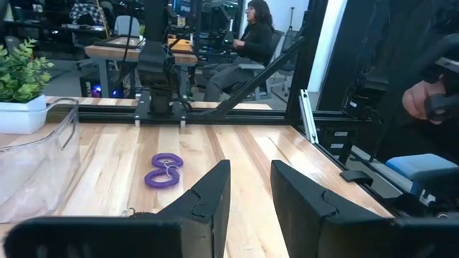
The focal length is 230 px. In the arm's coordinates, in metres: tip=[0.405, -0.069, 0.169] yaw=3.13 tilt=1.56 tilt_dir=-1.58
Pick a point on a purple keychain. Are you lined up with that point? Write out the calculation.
Purple keychain: at (168, 167)
Spot straight below the gripper: below the image
Offset right in the image ≈ -0.114 m
Offset up in the image ≈ 0.267 m
Image right, in the arm's axes = (cos(yaw), sin(yaw)) = (cos(3.13), sin(3.13)) = (-1.000, 0.012)
Image up, in the arm's axes = (-sin(yaw), cos(yaw)) = (-0.012, -1.000)
Move = offset right × image right + offset up × image up = -0.114 × (-1.000, 0.012) + 0.267 × (-0.012, -1.000) = (0.111, -0.268) m
Target = tip + move = (0.405, -0.069) + (0.111, -0.268) = (0.516, -0.337) m
Length of the move = √(0.111² + (-0.268)²) = 0.290 m
Lined up (within 0.02 m)? 0.290 ≥ 0.02, so no
